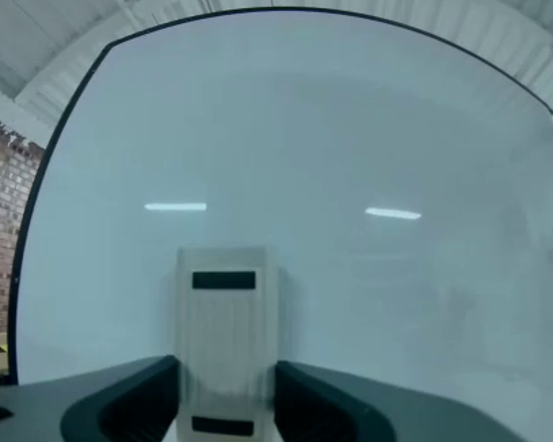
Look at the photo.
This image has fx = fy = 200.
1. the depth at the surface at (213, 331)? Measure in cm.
Its depth is about 8.3 centimeters.
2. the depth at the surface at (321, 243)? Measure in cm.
Its depth is about 14.6 centimeters.
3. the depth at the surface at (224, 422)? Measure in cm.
Its depth is about 7.1 centimeters.
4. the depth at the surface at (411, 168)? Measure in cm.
Its depth is about 17.2 centimeters.
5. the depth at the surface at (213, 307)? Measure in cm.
Its depth is about 8.6 centimeters.
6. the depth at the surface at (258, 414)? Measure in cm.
Its depth is about 7.4 centimeters.
